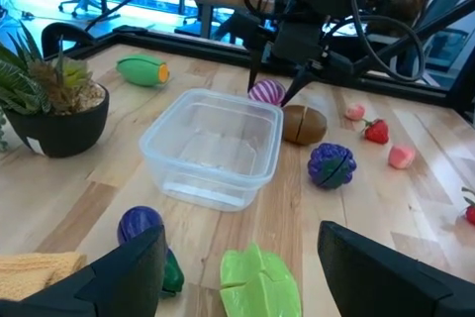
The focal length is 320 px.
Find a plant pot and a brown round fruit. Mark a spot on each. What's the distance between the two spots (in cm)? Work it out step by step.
Plant pot: at (59, 135), depth ≈ 31.0 cm
Brown round fruit: at (305, 120), depth ≈ 40.7 cm
Offset in the image plane ≈ 26.8 cm
Depth offset = 40.7 - 31.0 = 9.7 cm
Total distance = √(offset in the image plane² + depth offset²) = √(26.8² + 9.7²) = 28.5 cm
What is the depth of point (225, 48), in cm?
71.9
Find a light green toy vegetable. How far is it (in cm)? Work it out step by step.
Position in the image: (259, 287)
Edges: (226, 314), (297, 291)
Size in the image = √((297 - 226)² + (314 - 291)²) = 75 px
Real size ≈ 4.5 cm
Distance = focal length · real size / size in the image = 320 · 4.5 / 75 = 19.2 cm
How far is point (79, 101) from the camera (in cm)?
31.8
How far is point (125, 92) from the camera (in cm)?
49.7
